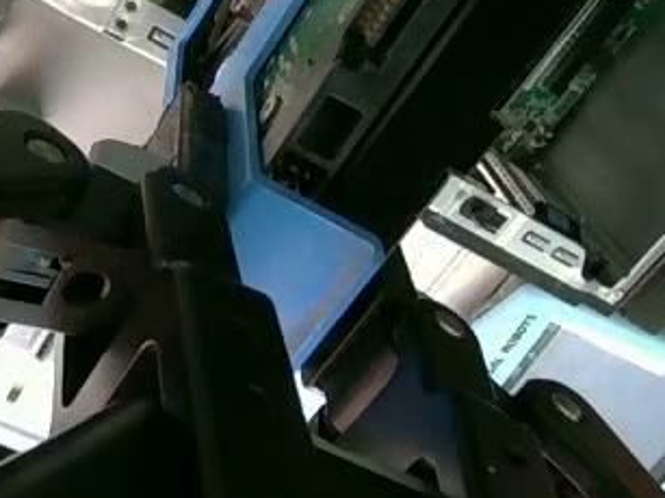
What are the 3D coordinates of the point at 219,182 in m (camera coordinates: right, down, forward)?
(-0.017, -0.010, 0.129)

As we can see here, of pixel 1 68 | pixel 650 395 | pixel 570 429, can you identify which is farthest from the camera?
pixel 650 395

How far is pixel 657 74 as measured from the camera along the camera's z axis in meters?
0.439

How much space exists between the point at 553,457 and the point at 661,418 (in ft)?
1.763

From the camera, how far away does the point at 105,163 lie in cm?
12.0

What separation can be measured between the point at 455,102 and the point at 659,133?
308mm

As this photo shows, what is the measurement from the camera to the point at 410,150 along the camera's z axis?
13.3cm

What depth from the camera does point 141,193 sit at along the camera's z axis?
0.115m

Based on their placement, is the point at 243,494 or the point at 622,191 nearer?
the point at 243,494

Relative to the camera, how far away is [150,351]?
0.092 m

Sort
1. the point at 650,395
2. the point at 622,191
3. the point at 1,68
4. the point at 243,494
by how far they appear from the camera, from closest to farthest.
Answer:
1. the point at 243,494
2. the point at 622,191
3. the point at 1,68
4. the point at 650,395

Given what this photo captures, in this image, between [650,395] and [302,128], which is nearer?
[302,128]

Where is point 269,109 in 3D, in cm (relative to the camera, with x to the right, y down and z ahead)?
(-1.1, -2.4, 14.5)

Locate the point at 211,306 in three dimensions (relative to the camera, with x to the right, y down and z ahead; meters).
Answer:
(-0.013, 0.006, 0.091)

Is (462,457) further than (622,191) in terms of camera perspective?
No

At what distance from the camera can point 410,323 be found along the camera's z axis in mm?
128

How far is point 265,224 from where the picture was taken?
129 millimetres

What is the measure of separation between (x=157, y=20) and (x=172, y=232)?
0.648 feet

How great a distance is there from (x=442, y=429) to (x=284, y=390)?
2.7 cm

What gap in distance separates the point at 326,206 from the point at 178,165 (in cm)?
2.4

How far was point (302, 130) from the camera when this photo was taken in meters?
0.133

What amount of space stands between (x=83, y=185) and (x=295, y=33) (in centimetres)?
5.7

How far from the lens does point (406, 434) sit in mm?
114
